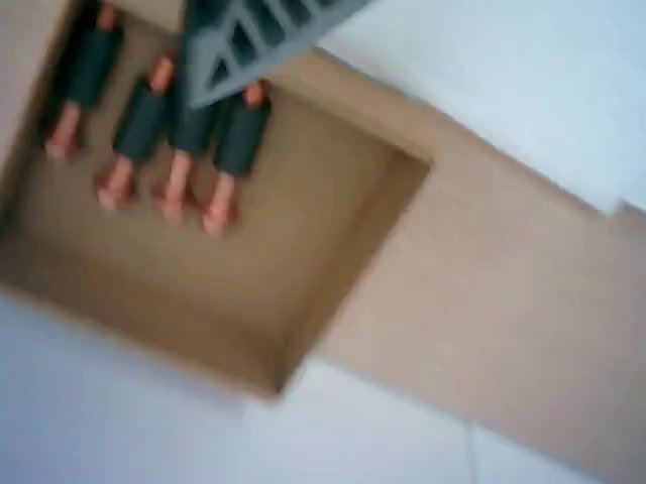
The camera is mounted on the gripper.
Between the spot at pixel (451, 370) and the spot at pixel (115, 105), the greater distance from the camera belongs to the spot at pixel (451, 370).
The distance between the lens and the spot at pixel (390, 334) is 35 cm.
The estimated depth of the spot at pixel (539, 259) from the camera is 34 cm.
Relative to the camera, the spot at pixel (388, 334) sits at a depth of 35 cm.
The estimated depth of the spot at pixel (499, 214) from the camera is 32 cm.
In camera coordinates, the spot at pixel (335, 451) has a depth of 36 cm.
